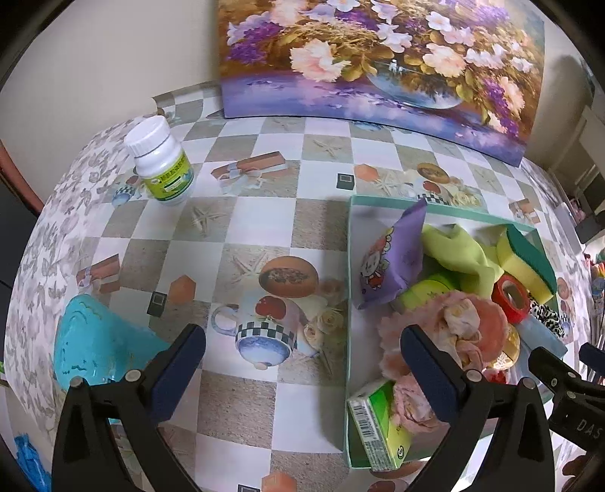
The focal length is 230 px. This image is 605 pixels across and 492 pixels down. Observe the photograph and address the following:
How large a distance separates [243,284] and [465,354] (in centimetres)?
18.6

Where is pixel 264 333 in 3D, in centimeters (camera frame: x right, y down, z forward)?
(-3.1, 6.1, 18.5)

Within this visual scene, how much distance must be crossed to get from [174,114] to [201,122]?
0.296 ft

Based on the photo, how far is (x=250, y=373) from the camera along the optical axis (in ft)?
0.563

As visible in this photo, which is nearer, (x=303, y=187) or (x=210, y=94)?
(x=303, y=187)

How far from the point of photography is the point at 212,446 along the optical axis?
140 mm

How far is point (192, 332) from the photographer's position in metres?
0.093

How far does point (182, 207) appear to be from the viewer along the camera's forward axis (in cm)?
24.5

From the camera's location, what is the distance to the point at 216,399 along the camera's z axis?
0.160m

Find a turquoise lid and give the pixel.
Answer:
[98, 340]

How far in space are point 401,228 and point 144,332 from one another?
0.678 ft

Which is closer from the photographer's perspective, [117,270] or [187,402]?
[187,402]

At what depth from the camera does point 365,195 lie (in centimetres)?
20.7

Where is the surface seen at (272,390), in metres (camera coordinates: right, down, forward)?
(-0.023, 0.105, 0.165)

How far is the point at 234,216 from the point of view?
0.237 meters

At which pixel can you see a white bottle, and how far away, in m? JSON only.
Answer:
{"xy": [161, 159], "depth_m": 0.187}

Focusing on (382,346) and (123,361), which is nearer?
(123,361)

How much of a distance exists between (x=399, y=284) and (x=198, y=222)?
20.8 centimetres

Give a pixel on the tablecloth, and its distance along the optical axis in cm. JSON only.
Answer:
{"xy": [246, 226], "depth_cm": 23.1}

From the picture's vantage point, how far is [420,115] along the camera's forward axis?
288 mm
